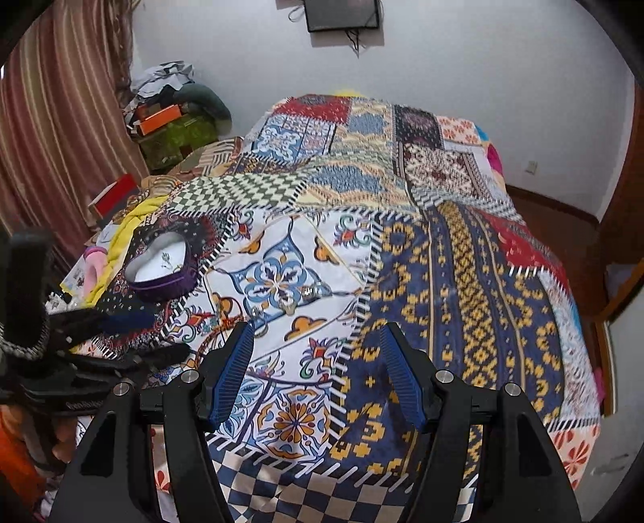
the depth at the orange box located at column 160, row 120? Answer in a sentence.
The image puts the orange box located at column 160, row 120 at a depth of 114.1 cm.
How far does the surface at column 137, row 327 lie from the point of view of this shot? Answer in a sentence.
Along the camera's viewing axis, the surface at column 137, row 327 is 18.8 cm out.
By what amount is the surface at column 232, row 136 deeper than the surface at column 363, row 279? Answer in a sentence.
From the viewpoint, the surface at column 232, row 136 is farther than the surface at column 363, row 279 by approximately 140.5 cm.
